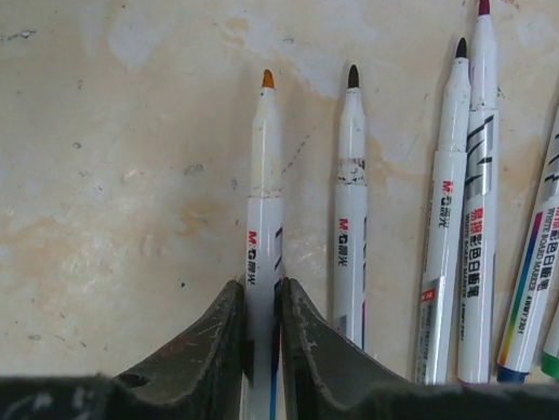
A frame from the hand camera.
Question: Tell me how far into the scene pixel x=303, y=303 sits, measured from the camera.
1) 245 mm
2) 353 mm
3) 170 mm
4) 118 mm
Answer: 4

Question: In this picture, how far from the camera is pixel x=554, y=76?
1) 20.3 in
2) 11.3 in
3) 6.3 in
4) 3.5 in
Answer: 3

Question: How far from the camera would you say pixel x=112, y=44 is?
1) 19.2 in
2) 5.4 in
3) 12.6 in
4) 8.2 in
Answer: 2

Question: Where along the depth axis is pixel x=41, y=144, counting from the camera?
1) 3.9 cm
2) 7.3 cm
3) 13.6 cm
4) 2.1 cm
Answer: 3

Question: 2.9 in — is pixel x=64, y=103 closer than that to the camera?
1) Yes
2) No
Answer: 2

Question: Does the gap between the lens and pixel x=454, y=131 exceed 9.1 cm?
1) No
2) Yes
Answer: 2

